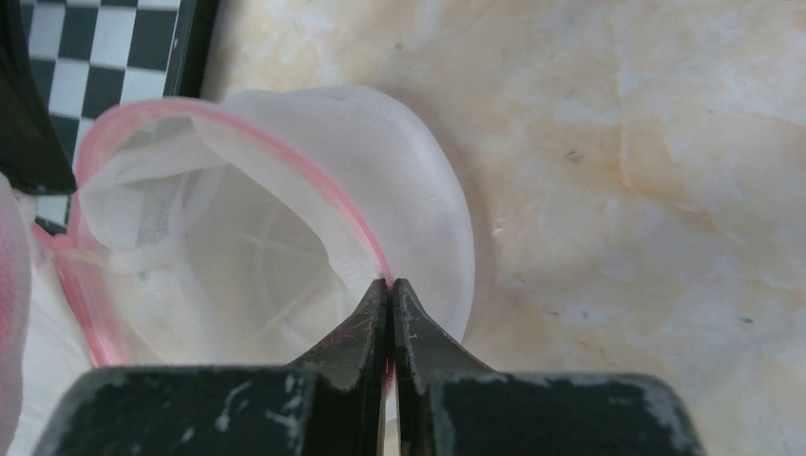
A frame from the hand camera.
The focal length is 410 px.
Question: Say whether the laundry bag seen at (x=185, y=247) is less than 20 centimeters from the pincer tips.
Answer: yes

